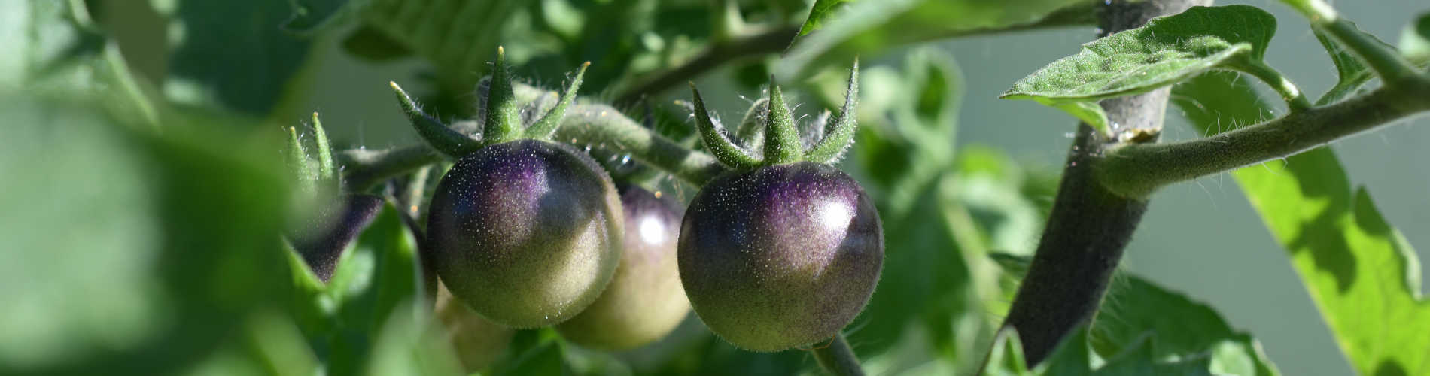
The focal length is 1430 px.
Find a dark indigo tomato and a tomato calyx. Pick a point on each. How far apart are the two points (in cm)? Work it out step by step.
Dark indigo tomato: at (525, 231), depth ≈ 22.6 cm
Tomato calyx: at (495, 115), depth ≈ 23.8 cm
Difference across the image ≈ 2.0 cm
Depth difference = 23.8 − 22.6 = 1.2 cm
Total distance = √(difference across the image² + depth difference²) = √(2.0² + 1.2²) = 2.3 cm
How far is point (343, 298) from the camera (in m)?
0.203
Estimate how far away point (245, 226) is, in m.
0.117
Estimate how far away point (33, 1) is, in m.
0.281
